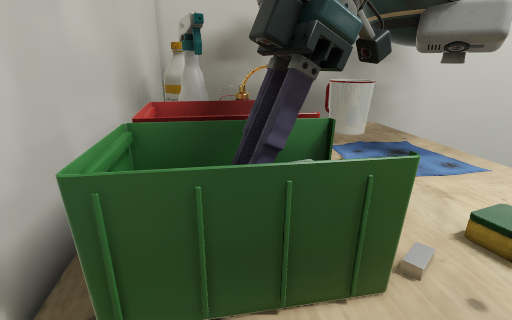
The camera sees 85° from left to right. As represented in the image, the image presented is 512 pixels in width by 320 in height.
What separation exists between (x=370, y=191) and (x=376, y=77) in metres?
1.09

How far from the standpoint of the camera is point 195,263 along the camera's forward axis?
0.624 ft

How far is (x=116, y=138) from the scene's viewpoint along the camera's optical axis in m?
0.26

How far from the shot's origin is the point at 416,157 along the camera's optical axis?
194 millimetres

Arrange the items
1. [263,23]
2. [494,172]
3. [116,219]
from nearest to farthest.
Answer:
1. [116,219]
2. [263,23]
3. [494,172]

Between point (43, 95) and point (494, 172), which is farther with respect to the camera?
point (494, 172)

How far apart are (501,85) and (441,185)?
1203mm

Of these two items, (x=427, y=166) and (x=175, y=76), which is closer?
(x=427, y=166)

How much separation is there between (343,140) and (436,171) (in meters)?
0.24

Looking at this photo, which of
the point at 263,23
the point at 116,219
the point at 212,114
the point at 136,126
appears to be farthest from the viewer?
the point at 212,114

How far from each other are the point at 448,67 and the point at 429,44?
0.83 metres

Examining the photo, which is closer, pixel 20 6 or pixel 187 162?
pixel 20 6

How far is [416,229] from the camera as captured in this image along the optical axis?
332mm

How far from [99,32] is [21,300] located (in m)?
0.34

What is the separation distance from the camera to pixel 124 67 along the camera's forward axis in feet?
1.69

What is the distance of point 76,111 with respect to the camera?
31.0 cm

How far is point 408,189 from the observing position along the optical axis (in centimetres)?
20.2

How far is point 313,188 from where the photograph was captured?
0.19 metres

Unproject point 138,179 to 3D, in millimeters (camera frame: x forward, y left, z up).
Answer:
(163, 69, -11)

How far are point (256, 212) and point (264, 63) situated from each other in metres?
0.94

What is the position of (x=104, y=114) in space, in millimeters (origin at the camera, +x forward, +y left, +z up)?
(398, 216, 65)

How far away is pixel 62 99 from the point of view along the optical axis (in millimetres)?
281

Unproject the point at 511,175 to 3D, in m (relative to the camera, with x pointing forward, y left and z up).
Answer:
(0.500, -0.459, -0.028)
